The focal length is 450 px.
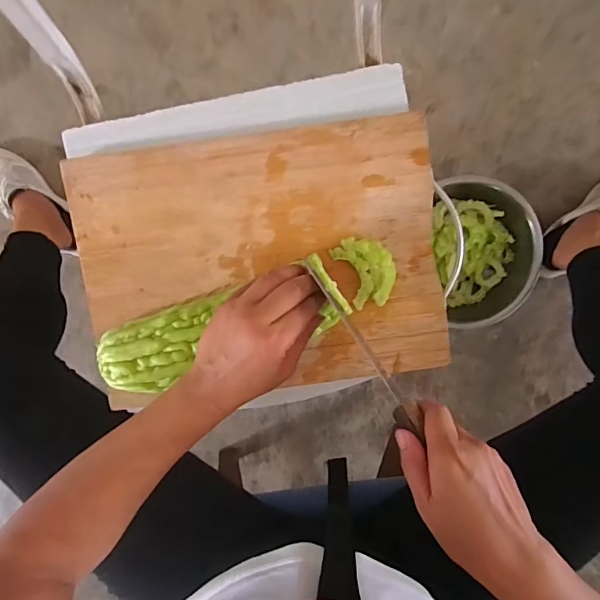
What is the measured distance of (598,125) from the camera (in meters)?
0.774

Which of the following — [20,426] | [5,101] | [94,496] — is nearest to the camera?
[94,496]

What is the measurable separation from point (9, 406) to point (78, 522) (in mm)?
212

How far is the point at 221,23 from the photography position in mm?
811

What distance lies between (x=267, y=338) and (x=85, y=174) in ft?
0.801

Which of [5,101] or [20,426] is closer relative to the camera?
[20,426]

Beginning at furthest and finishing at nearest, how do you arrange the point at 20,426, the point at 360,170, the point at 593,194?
the point at 593,194 > the point at 20,426 > the point at 360,170

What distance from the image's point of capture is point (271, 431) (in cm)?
81.3

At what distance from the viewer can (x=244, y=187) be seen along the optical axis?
439mm

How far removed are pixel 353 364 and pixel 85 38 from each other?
0.745 m

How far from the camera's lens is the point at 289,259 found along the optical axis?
0.437 meters

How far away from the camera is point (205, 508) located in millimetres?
501

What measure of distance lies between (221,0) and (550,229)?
0.668 metres

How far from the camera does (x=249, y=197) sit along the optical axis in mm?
438

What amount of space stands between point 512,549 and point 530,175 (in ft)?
2.251

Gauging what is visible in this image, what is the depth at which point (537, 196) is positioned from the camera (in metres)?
0.783

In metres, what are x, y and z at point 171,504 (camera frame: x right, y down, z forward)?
(-0.142, 0.228, 0.494)

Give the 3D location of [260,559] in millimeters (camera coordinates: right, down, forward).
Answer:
(-37, 248, 415)

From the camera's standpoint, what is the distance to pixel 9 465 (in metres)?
0.442

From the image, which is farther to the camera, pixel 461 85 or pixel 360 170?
pixel 461 85

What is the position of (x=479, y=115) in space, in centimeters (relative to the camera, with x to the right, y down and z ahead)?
(30.7, -31.1, 78.5)

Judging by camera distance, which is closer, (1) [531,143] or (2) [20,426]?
(2) [20,426]

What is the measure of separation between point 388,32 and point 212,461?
798 mm
